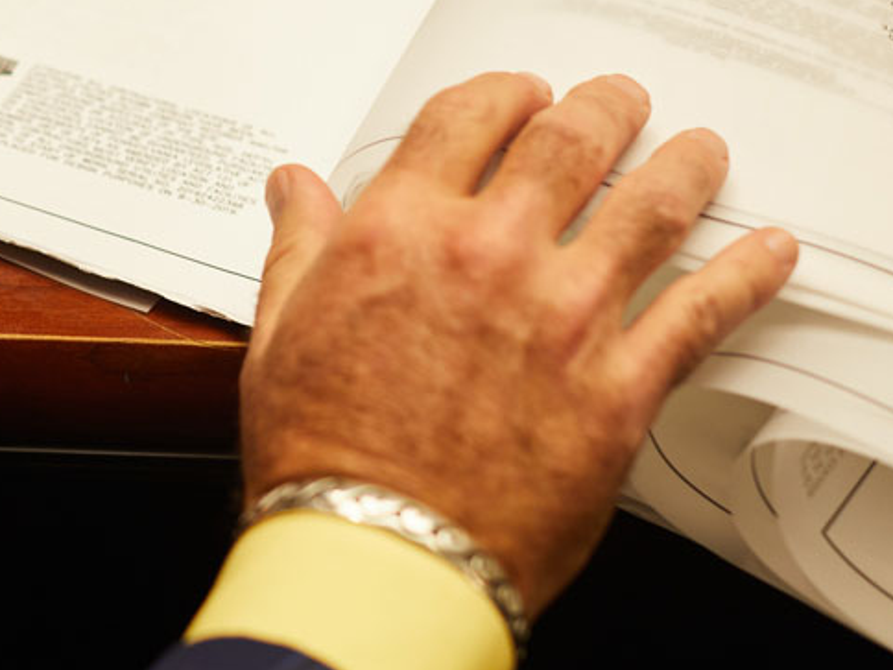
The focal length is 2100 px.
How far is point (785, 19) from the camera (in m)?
0.637
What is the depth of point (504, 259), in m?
0.558
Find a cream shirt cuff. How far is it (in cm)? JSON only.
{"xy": [375, 630], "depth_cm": 51.2}
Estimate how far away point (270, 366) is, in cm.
55.8
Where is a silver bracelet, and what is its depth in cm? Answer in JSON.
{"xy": [404, 526], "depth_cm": 52.2}
